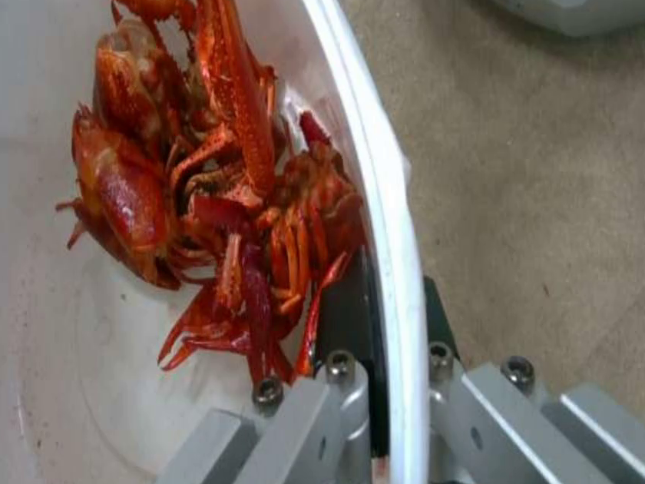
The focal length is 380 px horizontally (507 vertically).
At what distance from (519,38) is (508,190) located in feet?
0.655

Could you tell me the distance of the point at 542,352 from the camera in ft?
2.008

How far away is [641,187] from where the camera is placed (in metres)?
0.551

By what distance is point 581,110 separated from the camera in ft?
1.930

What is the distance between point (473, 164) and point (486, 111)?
7.4 centimetres

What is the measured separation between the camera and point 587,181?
0.582 meters

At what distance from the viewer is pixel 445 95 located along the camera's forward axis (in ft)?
2.252

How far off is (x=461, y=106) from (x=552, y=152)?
16.5 centimetres

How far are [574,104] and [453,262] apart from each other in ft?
0.913

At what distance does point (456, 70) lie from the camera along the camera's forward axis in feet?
2.226

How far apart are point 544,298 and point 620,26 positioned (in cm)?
33.1

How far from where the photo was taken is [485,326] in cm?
65.6

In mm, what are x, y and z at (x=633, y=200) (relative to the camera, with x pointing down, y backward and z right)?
(-49, -555, 486)

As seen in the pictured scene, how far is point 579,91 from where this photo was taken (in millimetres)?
590

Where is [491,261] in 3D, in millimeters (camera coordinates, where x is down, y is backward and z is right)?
(26, -647, 299)

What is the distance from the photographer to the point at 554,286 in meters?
0.602

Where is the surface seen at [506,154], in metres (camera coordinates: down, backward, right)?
(-0.115, -0.638, 0.323)
